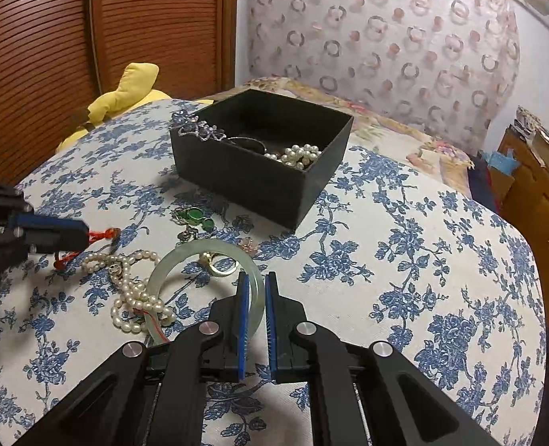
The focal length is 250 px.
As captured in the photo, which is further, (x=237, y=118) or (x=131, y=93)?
(x=131, y=93)

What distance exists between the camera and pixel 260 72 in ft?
6.541

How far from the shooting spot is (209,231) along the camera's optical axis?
184 mm

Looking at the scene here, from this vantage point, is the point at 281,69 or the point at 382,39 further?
the point at 281,69

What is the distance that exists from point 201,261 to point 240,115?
0.608 ft

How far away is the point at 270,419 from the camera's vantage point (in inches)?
3.94

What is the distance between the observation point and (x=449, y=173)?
0.865m

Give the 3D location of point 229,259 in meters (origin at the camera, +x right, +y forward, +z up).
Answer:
(-0.031, 0.169, -0.026)

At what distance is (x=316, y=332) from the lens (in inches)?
3.08

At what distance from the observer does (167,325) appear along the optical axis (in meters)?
0.130

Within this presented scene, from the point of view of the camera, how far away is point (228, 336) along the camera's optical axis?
79 mm

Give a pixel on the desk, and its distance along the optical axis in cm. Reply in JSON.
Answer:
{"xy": [438, 270], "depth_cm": 17.4}

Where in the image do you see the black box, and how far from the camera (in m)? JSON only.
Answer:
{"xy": [258, 174], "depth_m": 0.170}

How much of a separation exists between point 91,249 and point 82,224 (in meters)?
0.051

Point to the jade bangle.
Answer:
(193, 250)

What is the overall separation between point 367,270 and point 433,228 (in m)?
0.100

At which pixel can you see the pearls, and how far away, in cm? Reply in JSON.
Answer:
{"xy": [130, 294], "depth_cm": 13.0}

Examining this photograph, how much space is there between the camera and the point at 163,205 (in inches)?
7.89

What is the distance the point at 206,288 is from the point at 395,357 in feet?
0.399

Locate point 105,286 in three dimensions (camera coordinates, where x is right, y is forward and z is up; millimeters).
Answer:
(-119, 141, -46)

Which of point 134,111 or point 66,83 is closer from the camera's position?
point 134,111
